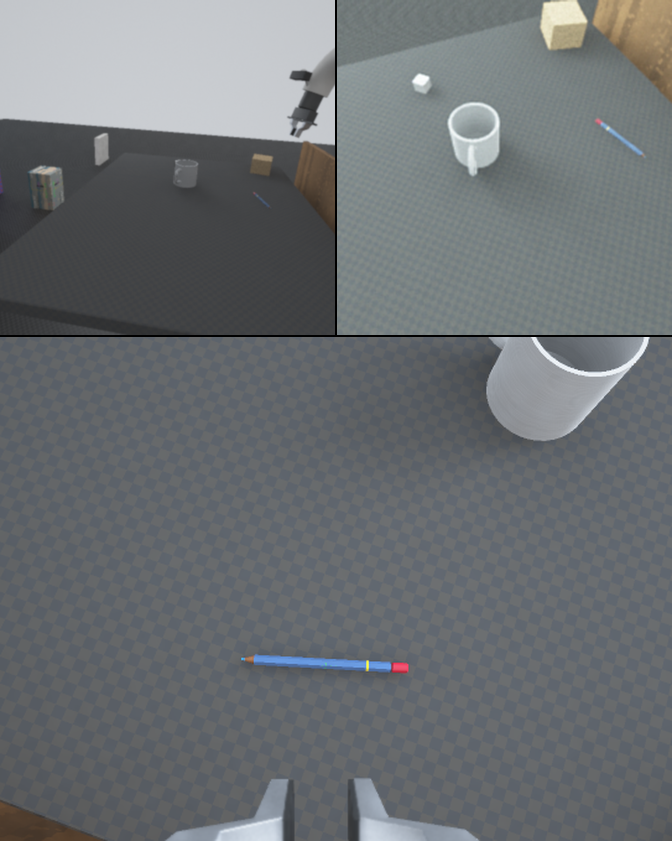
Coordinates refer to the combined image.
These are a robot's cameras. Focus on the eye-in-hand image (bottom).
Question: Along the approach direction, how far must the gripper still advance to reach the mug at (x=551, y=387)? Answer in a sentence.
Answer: The axial distance from the jaws to the mug at (x=551, y=387) is 0.223 meters.

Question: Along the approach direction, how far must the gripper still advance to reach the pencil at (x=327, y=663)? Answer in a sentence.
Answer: The axial distance from the jaws to the pencil at (x=327, y=663) is 0.222 meters.

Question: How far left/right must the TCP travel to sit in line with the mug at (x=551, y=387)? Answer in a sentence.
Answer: Centering the tool tip on the mug at (x=551, y=387) calls for a sideways translation of 0.155 meters right.

